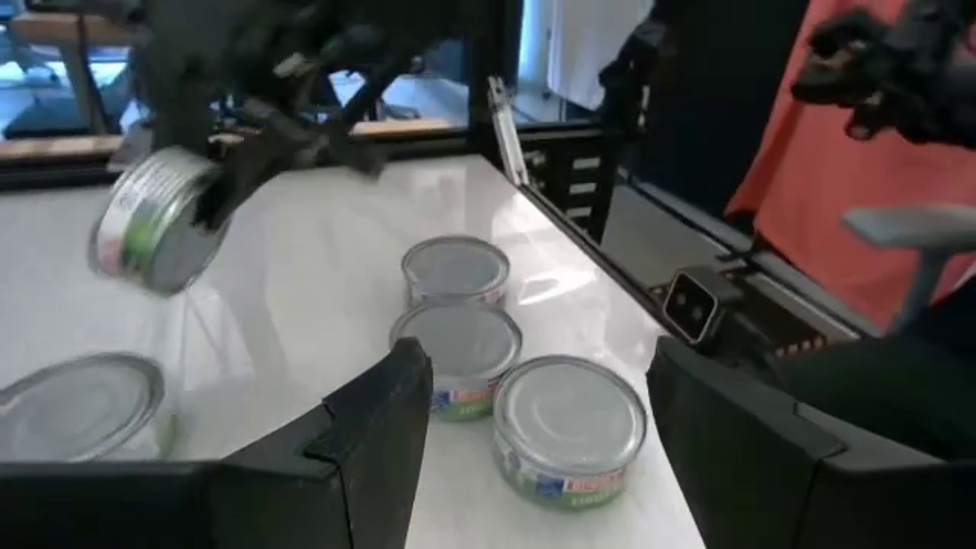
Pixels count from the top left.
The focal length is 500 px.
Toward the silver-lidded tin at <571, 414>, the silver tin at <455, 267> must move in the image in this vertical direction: down.
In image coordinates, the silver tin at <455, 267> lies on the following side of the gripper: left.
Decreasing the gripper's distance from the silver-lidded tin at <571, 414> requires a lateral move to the right.
